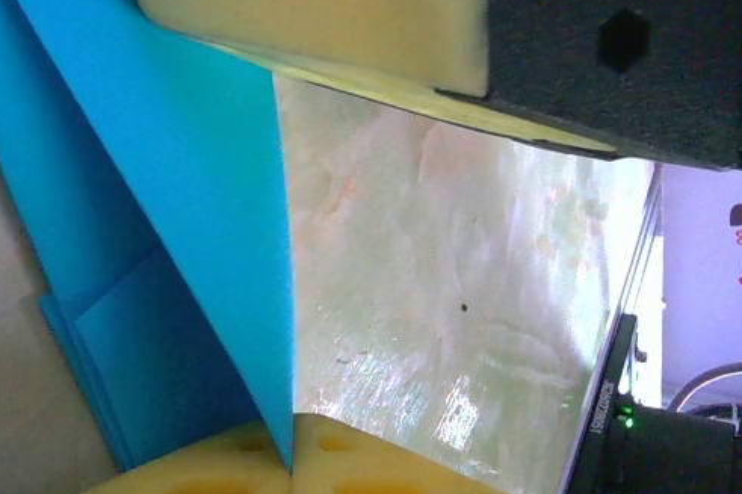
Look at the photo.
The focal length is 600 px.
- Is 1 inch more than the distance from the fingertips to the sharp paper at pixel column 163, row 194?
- Nope.
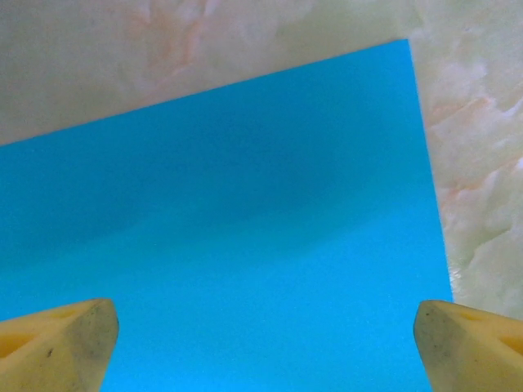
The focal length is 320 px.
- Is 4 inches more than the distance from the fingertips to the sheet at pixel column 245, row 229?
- Yep.
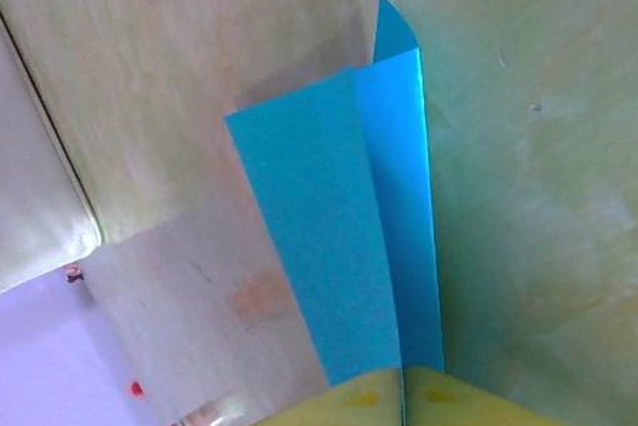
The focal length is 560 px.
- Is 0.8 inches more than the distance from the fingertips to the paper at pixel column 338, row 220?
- Nope.
